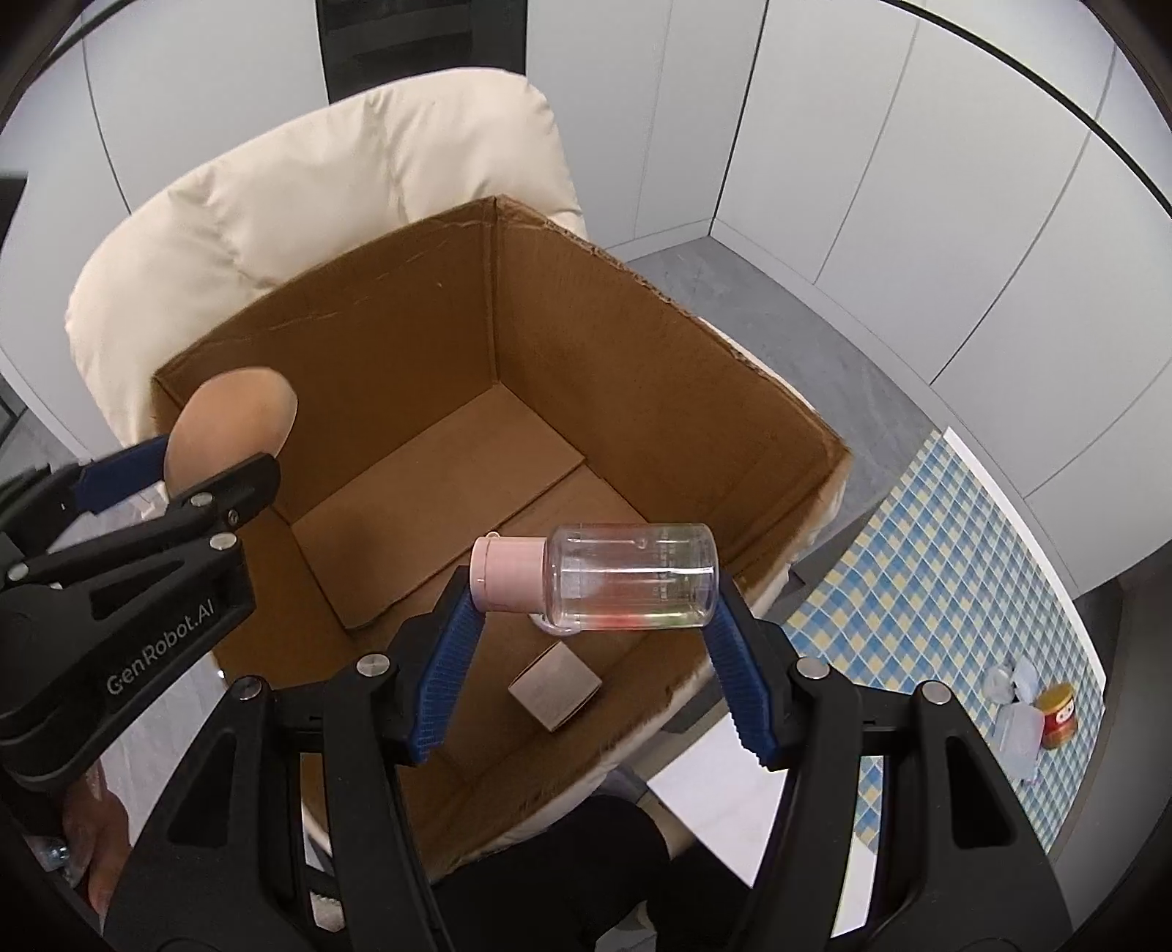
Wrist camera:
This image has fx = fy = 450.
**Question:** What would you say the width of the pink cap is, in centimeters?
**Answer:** about 2 centimetres

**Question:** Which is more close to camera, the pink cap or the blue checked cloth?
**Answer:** the pink cap

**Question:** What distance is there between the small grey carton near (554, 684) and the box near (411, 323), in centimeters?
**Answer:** about 29 centimetres

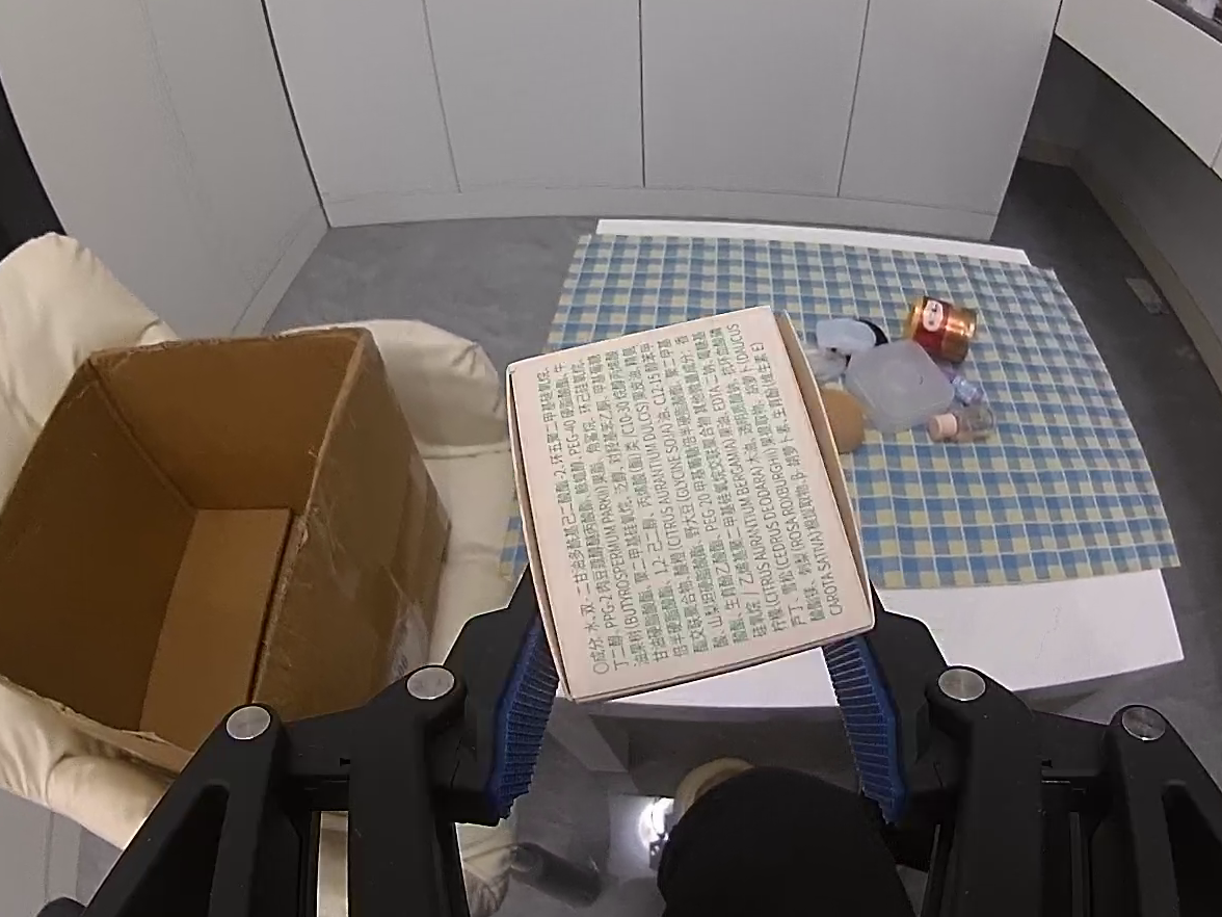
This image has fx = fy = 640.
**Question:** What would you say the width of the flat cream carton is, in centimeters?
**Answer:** about 5 centimetres

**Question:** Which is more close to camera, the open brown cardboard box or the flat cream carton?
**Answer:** the flat cream carton

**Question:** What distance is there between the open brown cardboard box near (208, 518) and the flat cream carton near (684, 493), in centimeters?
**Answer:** about 64 centimetres

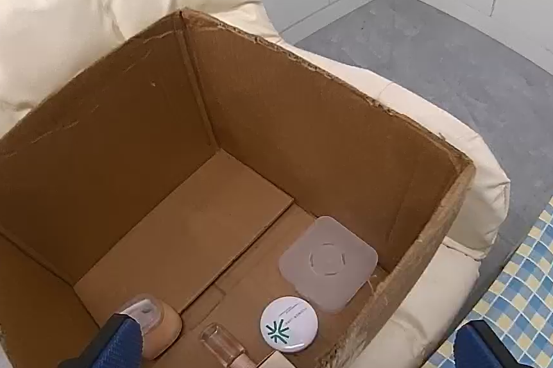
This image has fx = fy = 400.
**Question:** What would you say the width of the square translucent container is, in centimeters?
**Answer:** about 8 centimetres

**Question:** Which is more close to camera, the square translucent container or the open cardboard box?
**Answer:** the open cardboard box

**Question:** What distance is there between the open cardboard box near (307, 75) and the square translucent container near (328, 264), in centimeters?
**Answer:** about 19 centimetres

